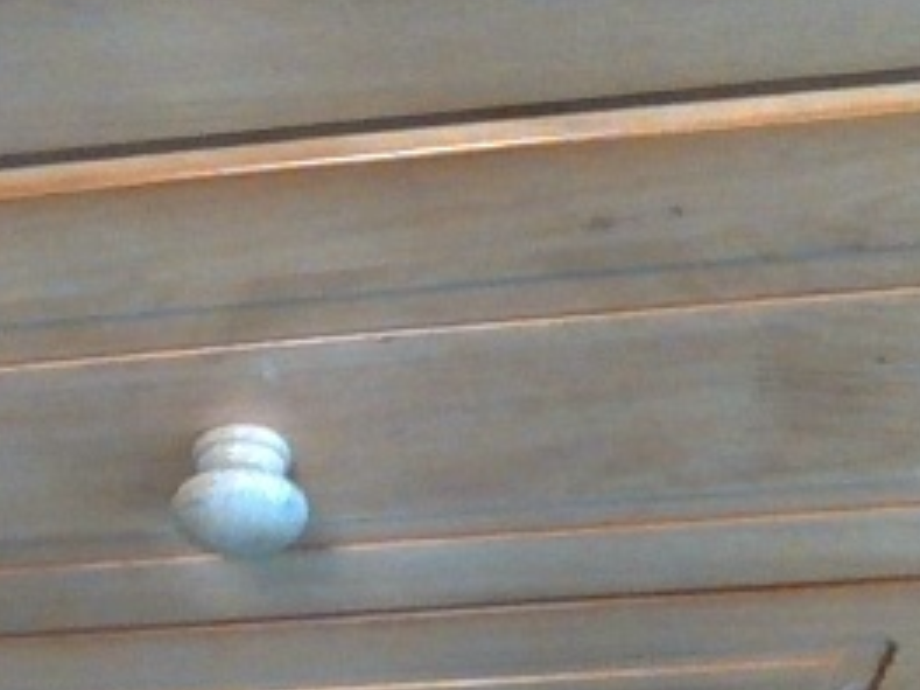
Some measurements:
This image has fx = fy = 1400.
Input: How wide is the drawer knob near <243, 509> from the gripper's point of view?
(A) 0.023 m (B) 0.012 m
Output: (A)
